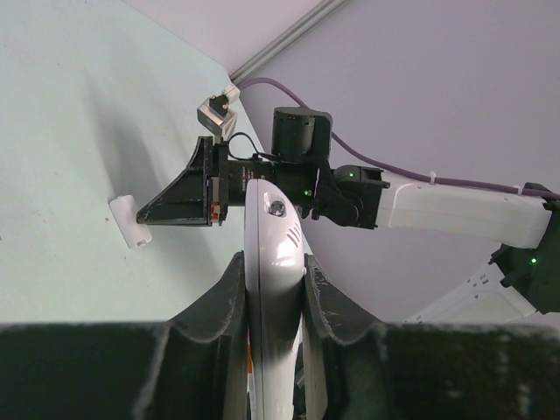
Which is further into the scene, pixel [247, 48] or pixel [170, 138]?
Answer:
Pixel [247, 48]
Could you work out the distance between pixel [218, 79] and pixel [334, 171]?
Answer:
22 inches
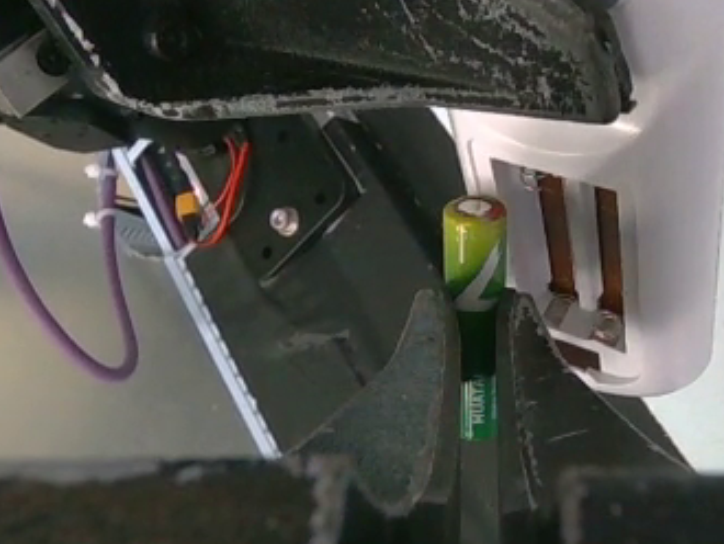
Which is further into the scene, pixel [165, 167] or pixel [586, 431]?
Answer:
Pixel [165, 167]
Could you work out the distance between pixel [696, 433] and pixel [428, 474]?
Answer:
11 inches
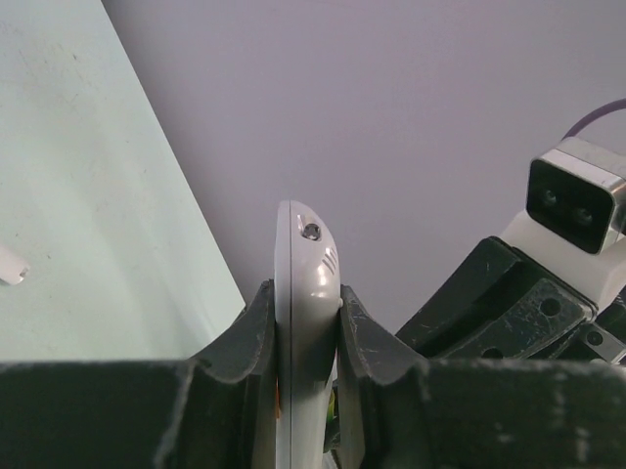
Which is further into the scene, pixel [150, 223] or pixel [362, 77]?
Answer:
Pixel [362, 77]
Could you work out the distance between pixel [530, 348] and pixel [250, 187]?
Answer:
27 inches
